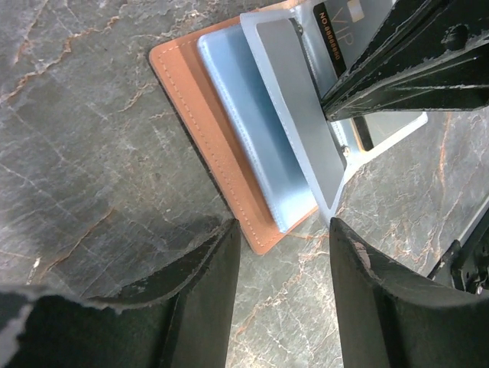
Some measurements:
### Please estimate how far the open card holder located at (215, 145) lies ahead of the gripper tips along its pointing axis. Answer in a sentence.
In the gripper's forward direction, the gap from the tips to the open card holder located at (215, 145) measures 2.7 cm.

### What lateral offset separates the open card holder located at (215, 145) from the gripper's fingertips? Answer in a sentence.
The TCP must translate sideways to align with the open card holder located at (215, 145), by 3.0 cm left.

